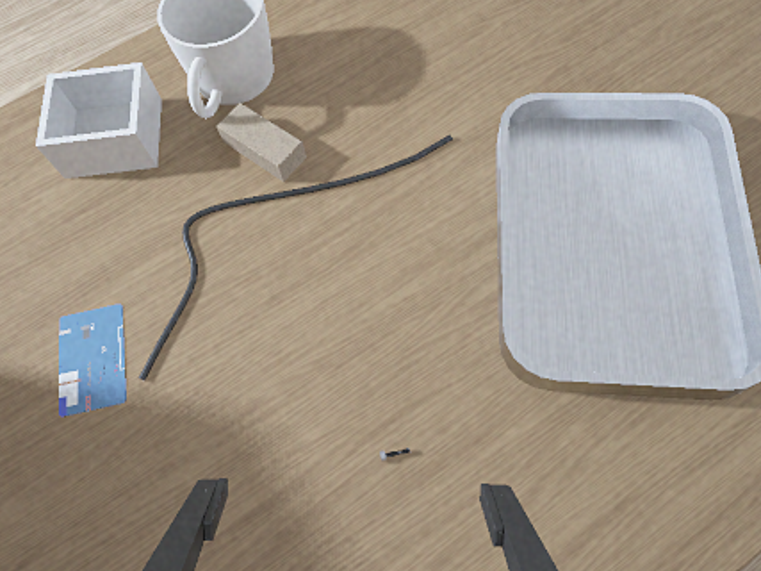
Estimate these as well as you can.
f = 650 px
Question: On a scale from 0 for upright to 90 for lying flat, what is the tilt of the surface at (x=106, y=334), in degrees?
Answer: 90

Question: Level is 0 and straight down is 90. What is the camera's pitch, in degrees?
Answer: 66

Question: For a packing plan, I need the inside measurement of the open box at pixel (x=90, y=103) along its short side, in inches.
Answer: 2.7

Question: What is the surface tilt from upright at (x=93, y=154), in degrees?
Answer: 0

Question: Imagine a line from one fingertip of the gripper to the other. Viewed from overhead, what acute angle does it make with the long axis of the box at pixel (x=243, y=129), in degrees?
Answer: 38

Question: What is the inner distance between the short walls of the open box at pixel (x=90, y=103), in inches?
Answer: 3.0

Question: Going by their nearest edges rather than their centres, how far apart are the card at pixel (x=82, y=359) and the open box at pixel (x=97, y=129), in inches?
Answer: 5.3

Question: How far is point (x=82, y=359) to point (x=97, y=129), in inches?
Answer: 9.1

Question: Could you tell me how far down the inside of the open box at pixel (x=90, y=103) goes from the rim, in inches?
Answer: 1.8

